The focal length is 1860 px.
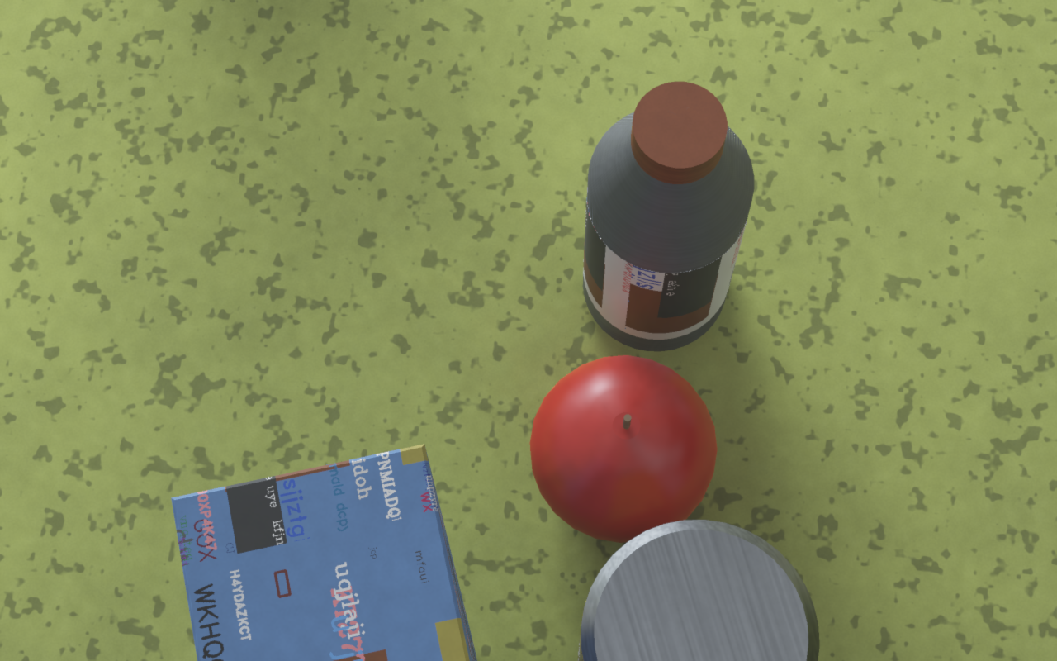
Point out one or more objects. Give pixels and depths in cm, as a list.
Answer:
- bottle (665, 218): 61.0 cm

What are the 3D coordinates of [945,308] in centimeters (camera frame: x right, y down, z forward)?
(16.1, -0.8, 72.3)

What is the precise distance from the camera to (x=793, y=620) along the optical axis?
1.887 ft

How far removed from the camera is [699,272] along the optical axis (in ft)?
2.100

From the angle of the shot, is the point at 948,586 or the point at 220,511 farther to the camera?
the point at 948,586

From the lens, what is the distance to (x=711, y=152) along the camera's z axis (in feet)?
1.919

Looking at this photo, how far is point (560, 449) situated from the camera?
651 millimetres

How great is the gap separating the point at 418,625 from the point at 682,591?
199 mm

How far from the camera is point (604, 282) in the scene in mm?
672

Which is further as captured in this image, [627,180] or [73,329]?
[73,329]

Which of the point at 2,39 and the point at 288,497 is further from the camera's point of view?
the point at 2,39

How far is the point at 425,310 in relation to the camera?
2.378 feet

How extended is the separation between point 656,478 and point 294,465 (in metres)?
0.146

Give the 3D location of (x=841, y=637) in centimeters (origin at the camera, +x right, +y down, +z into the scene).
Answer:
(11.4, 11.2, 68.3)

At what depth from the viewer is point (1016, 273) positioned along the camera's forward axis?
2.386 ft

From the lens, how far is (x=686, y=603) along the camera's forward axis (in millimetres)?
577

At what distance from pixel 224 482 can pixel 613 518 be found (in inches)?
6.08

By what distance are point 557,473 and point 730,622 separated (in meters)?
0.101
